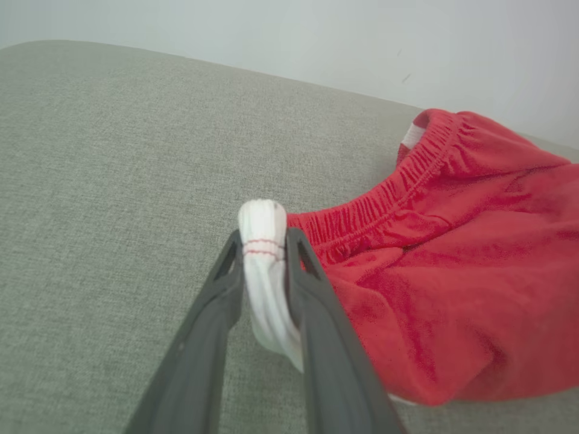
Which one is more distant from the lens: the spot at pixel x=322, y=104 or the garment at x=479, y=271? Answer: the spot at pixel x=322, y=104
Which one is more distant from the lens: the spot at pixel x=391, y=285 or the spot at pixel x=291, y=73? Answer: the spot at pixel x=291, y=73
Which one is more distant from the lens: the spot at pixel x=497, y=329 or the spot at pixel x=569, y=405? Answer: the spot at pixel x=569, y=405
